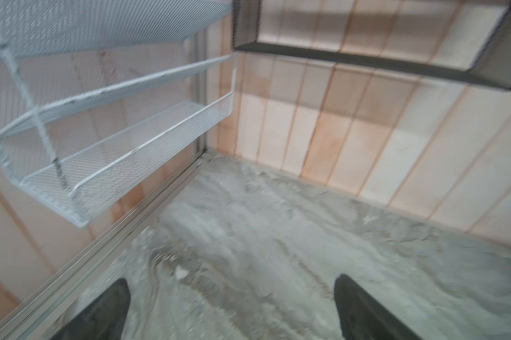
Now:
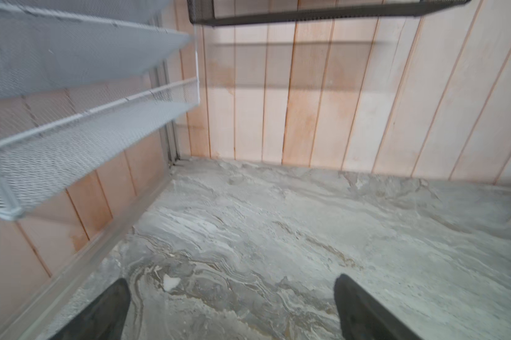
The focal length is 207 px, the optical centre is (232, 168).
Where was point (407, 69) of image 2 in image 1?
[449, 117]
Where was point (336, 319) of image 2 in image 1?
[303, 339]
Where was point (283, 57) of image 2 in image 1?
[320, 80]
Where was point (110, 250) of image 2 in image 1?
[139, 232]
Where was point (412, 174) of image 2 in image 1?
[429, 218]
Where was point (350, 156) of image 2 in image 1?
[368, 186]
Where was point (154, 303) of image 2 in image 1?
[167, 286]
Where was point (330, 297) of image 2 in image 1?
[304, 320]
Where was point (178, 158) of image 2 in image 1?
[205, 150]
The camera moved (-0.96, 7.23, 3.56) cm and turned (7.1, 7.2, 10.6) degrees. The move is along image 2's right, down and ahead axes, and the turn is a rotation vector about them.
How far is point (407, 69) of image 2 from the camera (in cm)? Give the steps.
Match in image 1: (449, 117)
Lens distortion: small, but non-square pixels can throw off triangulation
Depth ≈ 38.5 cm
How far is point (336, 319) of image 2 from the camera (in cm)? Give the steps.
Match in image 1: (303, 339)
Lens distortion: small, but non-square pixels can throw off triangulation
Depth ≈ 20.5 cm
